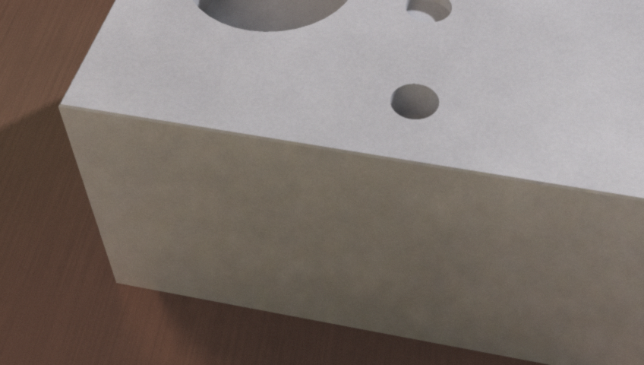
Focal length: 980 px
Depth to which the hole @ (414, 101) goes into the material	1.1 centimetres
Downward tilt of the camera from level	51°
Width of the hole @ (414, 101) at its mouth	1.1 centimetres
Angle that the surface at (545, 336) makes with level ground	90°
